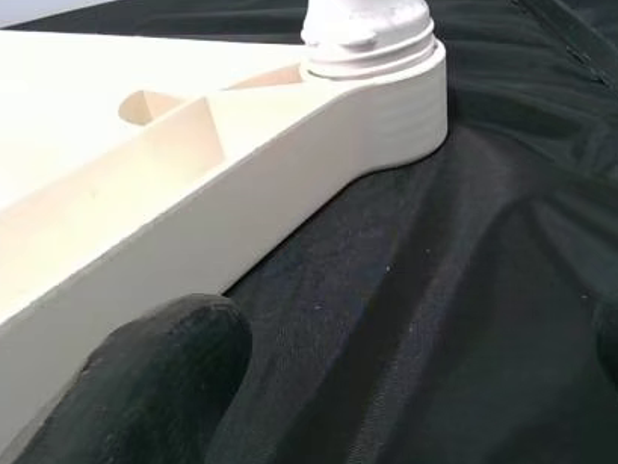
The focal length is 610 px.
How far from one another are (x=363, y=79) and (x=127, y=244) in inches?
4.29

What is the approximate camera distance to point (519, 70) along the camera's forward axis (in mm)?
293

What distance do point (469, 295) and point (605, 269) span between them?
0.039 m

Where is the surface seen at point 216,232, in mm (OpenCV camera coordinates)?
(-25, 0, 170)

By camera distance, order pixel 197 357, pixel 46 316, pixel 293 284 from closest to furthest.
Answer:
1. pixel 197 357
2. pixel 46 316
3. pixel 293 284

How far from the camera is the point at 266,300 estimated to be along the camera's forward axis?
0.182m

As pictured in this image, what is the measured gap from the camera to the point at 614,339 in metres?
0.091

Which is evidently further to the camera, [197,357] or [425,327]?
[425,327]

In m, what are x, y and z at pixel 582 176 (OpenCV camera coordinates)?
(0.095, -0.019, 0.202)

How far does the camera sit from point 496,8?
0.383 meters

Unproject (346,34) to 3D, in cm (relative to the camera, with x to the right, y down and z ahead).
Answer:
(1.4, -6.8, 21.3)

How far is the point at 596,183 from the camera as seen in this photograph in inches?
7.70

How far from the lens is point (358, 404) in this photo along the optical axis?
14.3cm

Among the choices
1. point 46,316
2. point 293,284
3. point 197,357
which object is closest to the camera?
point 197,357

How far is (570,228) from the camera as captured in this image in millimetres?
180

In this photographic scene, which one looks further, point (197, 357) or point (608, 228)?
point (608, 228)

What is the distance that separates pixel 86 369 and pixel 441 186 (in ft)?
0.539

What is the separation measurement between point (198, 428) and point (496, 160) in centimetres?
17.5

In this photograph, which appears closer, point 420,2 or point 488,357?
point 488,357

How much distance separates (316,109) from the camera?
0.647ft

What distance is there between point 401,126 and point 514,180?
46mm

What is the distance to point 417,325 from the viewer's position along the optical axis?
0.526ft

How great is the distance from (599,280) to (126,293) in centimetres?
12.3
